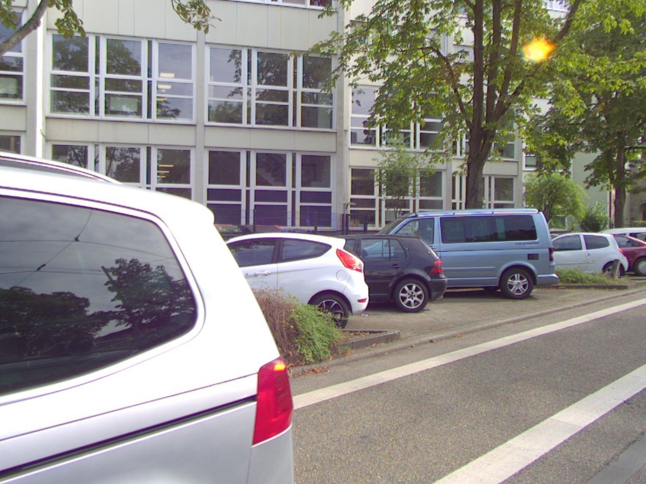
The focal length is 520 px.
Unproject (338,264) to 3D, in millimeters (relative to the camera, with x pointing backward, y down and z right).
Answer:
(-7846, 317, 215)

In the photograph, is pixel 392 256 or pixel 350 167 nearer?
pixel 392 256

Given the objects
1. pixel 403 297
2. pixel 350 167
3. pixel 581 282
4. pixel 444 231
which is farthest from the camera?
pixel 350 167

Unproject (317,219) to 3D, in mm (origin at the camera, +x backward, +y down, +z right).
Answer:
(-20385, -832, -225)

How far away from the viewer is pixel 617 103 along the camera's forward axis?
2156 centimetres

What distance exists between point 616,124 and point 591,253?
704 centimetres

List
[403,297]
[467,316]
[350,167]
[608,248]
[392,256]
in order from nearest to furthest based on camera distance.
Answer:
[467,316] → [403,297] → [392,256] → [608,248] → [350,167]

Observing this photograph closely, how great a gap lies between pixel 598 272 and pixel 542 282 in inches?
145

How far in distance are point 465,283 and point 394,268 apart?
290 centimetres

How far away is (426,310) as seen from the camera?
33.1 ft

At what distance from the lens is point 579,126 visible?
22595 mm

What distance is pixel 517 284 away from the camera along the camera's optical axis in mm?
12288

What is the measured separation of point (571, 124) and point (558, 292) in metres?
11.9

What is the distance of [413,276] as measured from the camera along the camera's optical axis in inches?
394

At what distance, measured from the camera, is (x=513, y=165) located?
1183 inches

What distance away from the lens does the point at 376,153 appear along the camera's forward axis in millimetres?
25321

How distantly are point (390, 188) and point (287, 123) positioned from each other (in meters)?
6.00

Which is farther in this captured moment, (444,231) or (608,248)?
(608,248)

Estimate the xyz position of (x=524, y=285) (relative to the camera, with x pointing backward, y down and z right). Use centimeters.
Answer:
(-1229, 89, 436)

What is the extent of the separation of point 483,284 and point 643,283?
5667 mm

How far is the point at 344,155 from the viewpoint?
67.2 feet

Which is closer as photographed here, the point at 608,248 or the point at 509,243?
the point at 509,243

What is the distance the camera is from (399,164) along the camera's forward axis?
72.5ft
